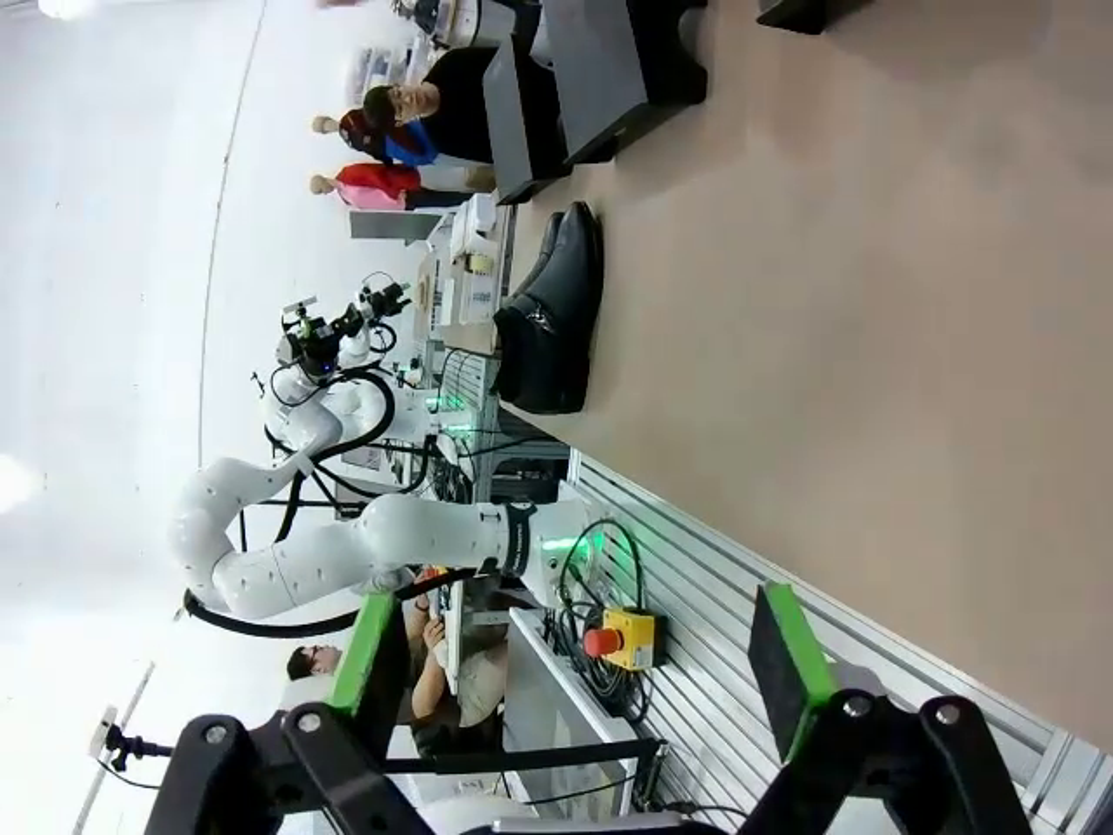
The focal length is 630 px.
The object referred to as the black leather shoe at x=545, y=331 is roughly 0.244 metres long.
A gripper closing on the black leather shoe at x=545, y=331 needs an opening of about 0.109 metres.
